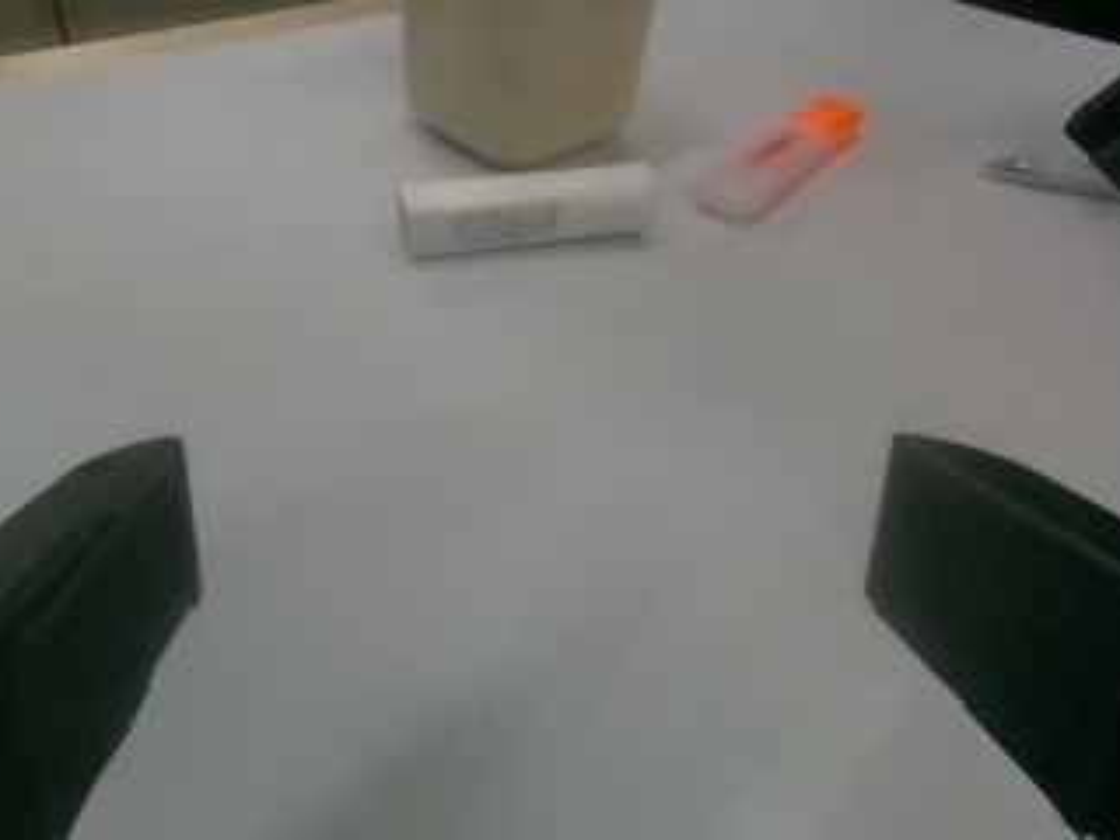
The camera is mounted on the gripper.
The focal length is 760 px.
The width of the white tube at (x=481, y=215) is 2.3 cm.
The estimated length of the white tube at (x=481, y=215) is 8.7 cm.
